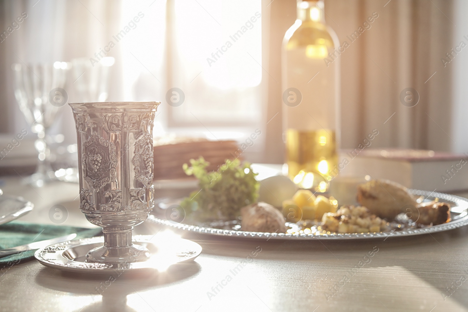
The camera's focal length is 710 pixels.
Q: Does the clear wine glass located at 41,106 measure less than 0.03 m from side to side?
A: No
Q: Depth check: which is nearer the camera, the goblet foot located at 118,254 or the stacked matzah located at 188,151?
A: The goblet foot is nearer the lens.
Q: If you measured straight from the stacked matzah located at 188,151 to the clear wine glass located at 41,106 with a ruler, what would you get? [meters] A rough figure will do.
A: ~0.25 m
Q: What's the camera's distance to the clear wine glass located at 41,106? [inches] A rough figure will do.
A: I'd estimate 43 in.
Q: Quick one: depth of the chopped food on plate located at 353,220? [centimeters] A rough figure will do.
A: 69 cm from the camera.
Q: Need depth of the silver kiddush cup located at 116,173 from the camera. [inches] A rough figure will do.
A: I'd say 23 in.
